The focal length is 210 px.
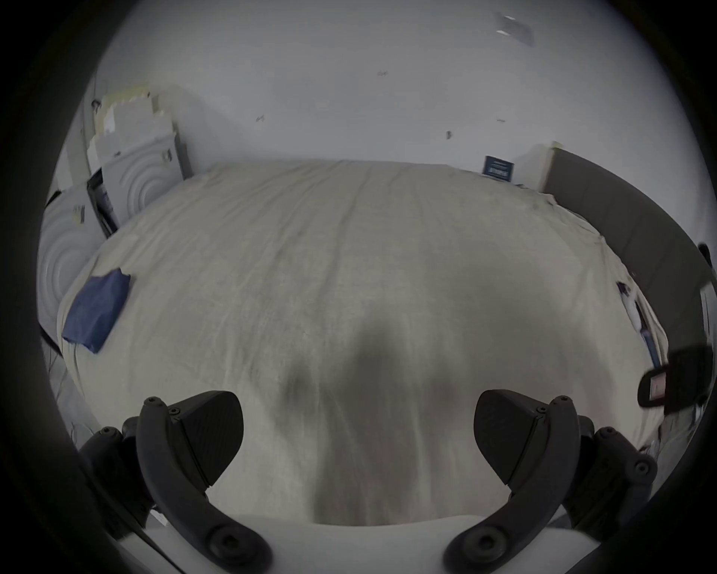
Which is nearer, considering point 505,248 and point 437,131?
point 505,248

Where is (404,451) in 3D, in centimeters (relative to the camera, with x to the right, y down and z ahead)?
(3.8, 13.6, 13.9)

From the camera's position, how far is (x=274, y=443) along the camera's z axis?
0.138 meters

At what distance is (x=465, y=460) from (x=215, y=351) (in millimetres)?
271

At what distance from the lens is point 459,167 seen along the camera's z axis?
904 mm

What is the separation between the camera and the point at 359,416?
16.2 cm

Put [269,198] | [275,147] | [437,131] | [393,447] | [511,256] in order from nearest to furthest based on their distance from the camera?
[393,447], [511,256], [269,198], [437,131], [275,147]

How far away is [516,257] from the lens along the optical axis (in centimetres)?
33.5

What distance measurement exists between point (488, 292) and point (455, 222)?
205 millimetres

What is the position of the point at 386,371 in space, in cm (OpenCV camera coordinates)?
(2.6, 8.1, 19.3)

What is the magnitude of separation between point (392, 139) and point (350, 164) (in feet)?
0.979

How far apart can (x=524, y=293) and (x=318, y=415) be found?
33.6 cm

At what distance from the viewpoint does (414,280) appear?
0.929ft

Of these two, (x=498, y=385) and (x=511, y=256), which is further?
(x=511, y=256)

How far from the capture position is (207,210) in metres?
0.455

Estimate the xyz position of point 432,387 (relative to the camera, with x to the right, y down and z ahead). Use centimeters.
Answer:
(7.0, 9.6, 18.2)

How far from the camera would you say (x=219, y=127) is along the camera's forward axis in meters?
0.825

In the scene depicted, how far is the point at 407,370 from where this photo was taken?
0.637 feet

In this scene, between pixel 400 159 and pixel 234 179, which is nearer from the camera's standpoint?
pixel 234 179

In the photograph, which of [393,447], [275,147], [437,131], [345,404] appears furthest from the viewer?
[275,147]

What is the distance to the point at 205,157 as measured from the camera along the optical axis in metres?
0.952

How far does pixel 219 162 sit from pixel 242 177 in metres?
0.587

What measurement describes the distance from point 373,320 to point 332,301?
0.054 metres
